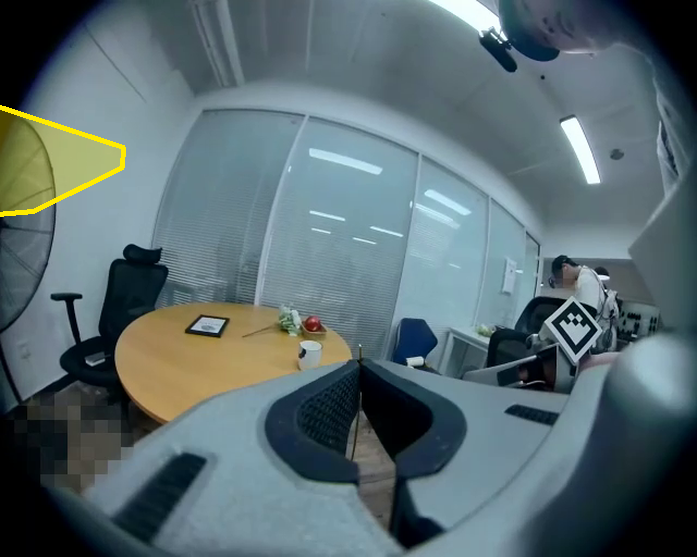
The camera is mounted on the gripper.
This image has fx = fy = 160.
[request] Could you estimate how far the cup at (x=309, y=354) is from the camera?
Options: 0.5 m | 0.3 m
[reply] 0.5 m
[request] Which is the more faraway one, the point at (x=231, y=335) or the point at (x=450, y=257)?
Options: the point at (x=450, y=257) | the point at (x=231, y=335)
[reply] the point at (x=450, y=257)
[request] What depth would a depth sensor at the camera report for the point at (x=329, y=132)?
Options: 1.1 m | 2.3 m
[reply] 1.1 m
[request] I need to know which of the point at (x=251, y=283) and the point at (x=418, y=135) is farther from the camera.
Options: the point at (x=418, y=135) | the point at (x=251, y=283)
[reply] the point at (x=418, y=135)
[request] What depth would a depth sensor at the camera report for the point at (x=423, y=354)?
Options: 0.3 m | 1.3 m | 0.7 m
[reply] 1.3 m
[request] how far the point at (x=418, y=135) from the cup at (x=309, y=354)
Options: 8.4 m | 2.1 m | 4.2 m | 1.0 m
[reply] 2.1 m
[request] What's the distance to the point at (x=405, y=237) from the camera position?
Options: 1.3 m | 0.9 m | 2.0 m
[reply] 1.3 m
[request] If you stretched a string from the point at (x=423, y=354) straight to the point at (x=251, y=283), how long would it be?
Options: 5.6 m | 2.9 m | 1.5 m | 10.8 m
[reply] 1.5 m
